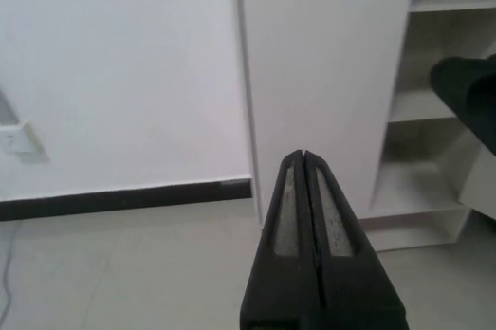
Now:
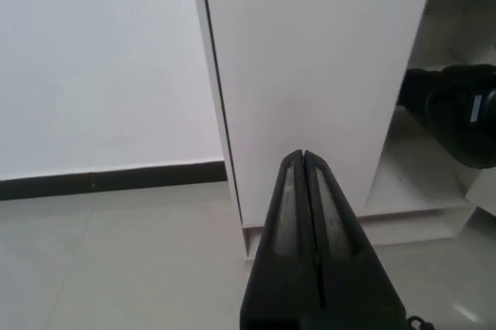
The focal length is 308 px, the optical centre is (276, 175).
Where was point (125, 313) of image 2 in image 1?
[154, 311]
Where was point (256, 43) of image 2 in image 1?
[277, 65]
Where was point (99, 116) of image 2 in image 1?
[136, 138]
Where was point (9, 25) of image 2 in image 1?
[75, 64]
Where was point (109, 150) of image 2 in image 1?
[141, 169]
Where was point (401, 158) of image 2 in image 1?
[399, 170]
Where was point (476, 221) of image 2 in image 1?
[473, 228]
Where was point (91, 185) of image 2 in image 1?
[123, 202]
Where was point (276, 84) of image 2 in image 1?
[291, 98]
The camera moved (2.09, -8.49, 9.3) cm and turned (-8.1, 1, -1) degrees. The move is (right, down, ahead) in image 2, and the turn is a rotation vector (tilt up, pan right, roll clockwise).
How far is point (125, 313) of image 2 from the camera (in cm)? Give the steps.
In image 1: (154, 311)
Lens distortion: small
Without the rotation = (154, 311) rotated by (8.1, -1, 1) degrees = (152, 260)
Shift in y = 260 − 313 = -53 px
Pixels from centre = 260 − 175 = 85 px
Depth = (focal length × move down − pixels from centre × move ahead) / shift = (308 × (-8.49) − 85 × 9.3) / (-53) = (-2614.92 − 790.5) / (-53) = -3405.42 / (-53) = 64.3 cm
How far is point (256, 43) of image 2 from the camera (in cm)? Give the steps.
In image 1: (277, 65)
Lens distortion: small
Without the rotation = (277, 65) rotated by (8.1, -1, 1) degrees = (274, 13)
Shift in y = 13 − 43 = -30 px
Pixels from centre = 13 − 175 = -162 px
Depth = (focal length × move down − pixels from centre × move ahead) / shift = (308 × (-8.49) − (-162) × 9.3) / (-30) = (-2614.92 − (-1506.6)) / (-30) = -1108.32 / (-30) = 36.9 cm
